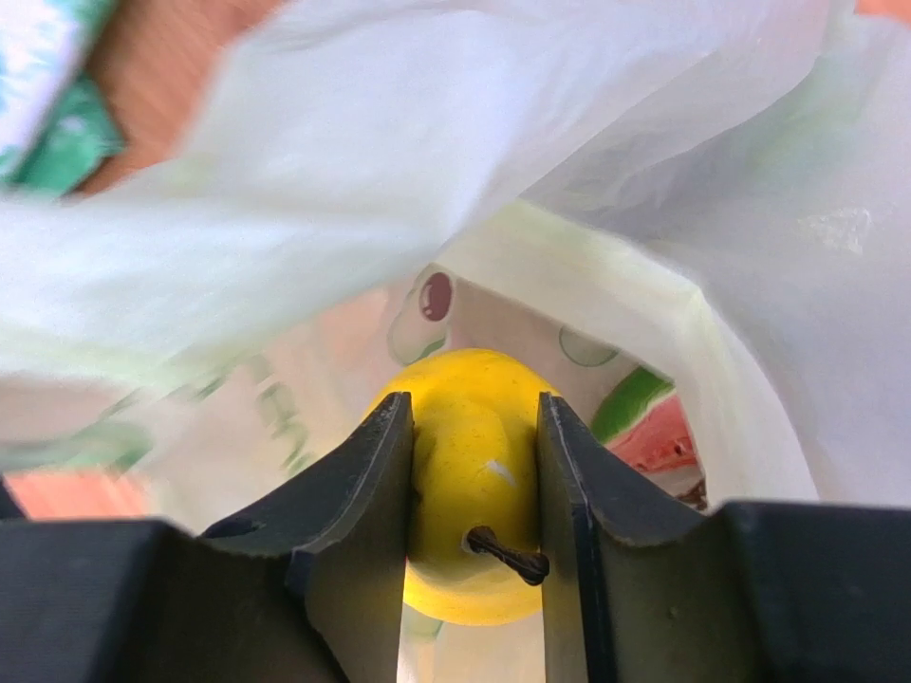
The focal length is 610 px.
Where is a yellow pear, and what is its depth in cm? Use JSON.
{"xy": [456, 484], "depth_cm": 12.4}
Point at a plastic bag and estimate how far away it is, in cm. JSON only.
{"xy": [869, 356], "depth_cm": 28.4}
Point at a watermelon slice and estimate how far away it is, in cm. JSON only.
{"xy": [654, 427], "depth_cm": 29.6}
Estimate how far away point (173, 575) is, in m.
0.042
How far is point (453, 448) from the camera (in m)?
0.128
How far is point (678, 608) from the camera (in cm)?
4.7
